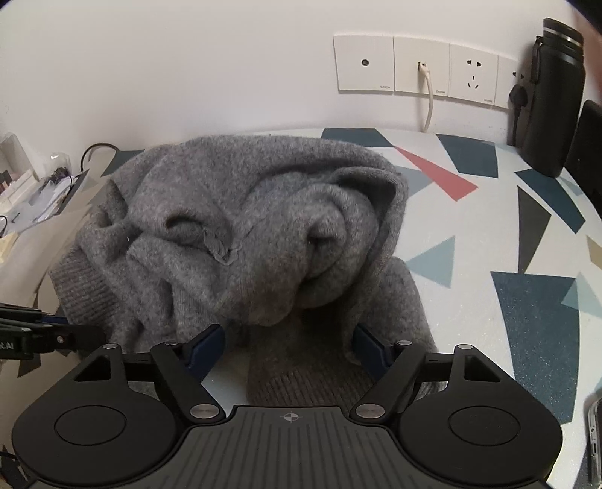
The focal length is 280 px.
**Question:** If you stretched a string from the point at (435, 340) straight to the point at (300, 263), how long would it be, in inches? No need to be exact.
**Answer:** Close to 5 in.

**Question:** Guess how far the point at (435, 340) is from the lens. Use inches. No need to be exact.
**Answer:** Estimated at 7 in.

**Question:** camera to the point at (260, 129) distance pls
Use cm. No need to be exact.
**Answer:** The camera is 46 cm from the point at (260, 129).

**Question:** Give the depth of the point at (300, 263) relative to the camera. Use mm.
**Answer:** Estimated at 142 mm.

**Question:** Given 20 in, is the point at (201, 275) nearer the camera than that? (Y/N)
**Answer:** Y

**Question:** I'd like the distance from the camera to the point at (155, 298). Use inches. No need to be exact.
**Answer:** 7 in.

